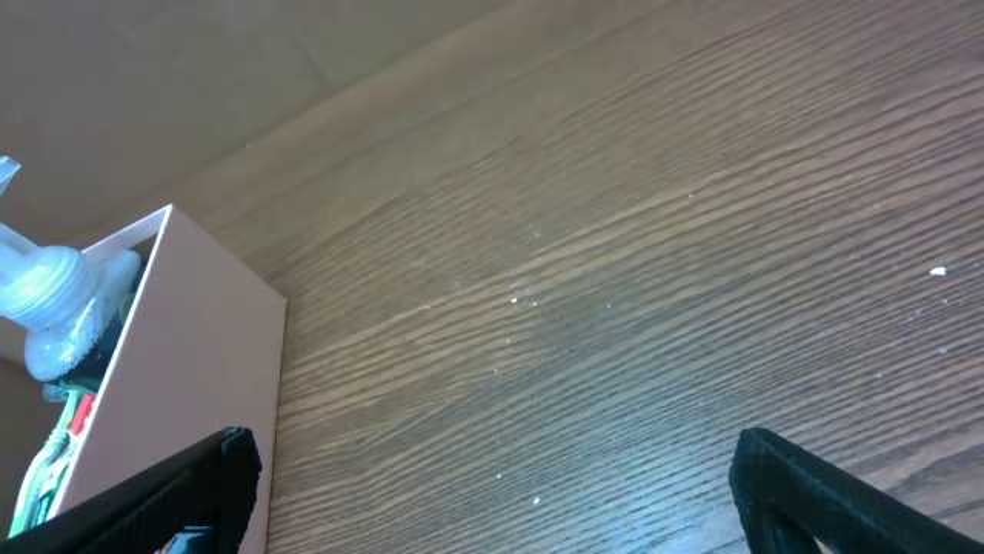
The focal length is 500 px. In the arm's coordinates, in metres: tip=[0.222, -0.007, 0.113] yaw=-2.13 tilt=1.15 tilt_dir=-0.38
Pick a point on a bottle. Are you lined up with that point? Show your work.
Bottle: at (66, 293)
Going straight down, the gripper lands: below the picture
Error right in the picture ~ -0.232 m
Error up in the picture ~ 0.114 m
Picture right, in the arm's axes = (cos(yaw), sin(yaw)) = (cos(-2.13), sin(-2.13)) = (-0.531, -0.848)
Picture up, in the arm's axes = (-sin(yaw), cos(yaw)) = (0.848, -0.531)
Move = error right * picture right + error up * picture up = -0.232 * (-0.531, -0.848) + 0.114 * (0.848, -0.531) = (0.220, 0.136) m
New position = tip + move = (0.222, -0.007) + (0.220, 0.136) = (0.442, 0.129) m
Distance to move = sqrt(0.220**2 + 0.136**2) = 0.259 m
Lined up (within 0.02 m)? 0.259 >= 0.02, so no
